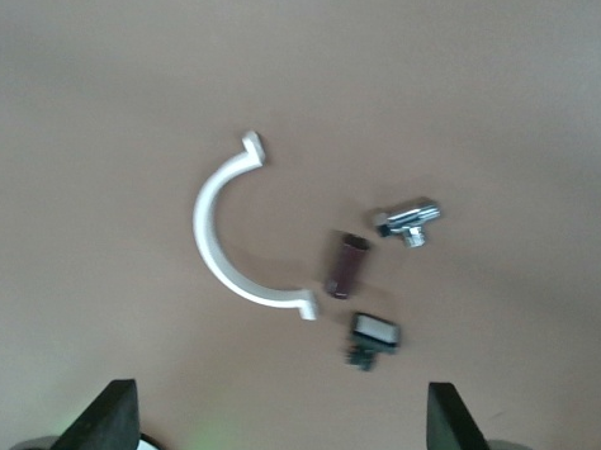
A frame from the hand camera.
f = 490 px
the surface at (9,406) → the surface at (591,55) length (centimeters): 79.8
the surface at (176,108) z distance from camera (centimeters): 47.6
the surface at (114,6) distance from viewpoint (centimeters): 45.0
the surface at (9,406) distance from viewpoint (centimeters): 67.7
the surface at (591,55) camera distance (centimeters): 39.6
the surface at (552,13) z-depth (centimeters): 39.0
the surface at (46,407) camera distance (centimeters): 66.5
